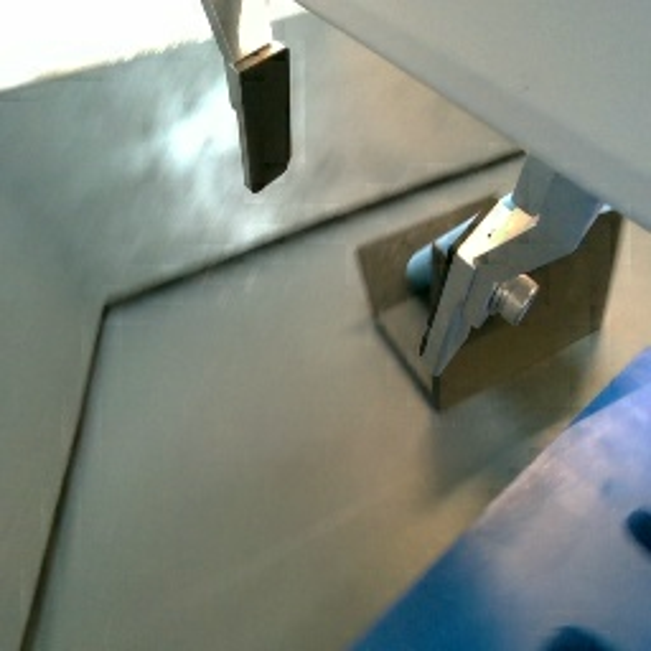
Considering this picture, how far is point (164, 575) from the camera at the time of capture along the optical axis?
18.4 cm

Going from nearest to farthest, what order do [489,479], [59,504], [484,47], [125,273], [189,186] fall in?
[484,47]
[489,479]
[59,504]
[125,273]
[189,186]

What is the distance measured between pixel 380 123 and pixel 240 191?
0.539 ft

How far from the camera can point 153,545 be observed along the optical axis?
0.20m

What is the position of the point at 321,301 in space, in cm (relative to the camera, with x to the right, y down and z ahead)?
(0.3, -1.6, 32.0)

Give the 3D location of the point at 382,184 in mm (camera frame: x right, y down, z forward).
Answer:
(68, -114, 420)

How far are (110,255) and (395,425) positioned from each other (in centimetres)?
29.6

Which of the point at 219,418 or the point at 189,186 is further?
the point at 189,186

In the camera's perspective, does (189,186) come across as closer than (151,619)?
No

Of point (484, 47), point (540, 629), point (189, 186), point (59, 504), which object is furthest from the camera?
point (189, 186)

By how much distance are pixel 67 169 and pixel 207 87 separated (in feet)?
0.50

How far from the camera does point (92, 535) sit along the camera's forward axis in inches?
8.08

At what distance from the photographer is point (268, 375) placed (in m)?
0.27

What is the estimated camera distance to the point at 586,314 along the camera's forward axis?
9.30 inches

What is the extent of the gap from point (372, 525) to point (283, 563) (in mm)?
42

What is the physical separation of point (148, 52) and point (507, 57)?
45.7cm

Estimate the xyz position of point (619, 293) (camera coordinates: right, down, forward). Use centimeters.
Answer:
(20.1, -1.7, 26.3)

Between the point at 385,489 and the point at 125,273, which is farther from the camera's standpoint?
the point at 125,273

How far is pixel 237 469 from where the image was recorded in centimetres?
21.9

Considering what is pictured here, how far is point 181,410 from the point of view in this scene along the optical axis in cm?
26.0

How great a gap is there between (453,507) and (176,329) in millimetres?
240

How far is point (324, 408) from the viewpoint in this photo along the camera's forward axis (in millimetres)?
240

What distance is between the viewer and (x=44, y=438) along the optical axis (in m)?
0.23
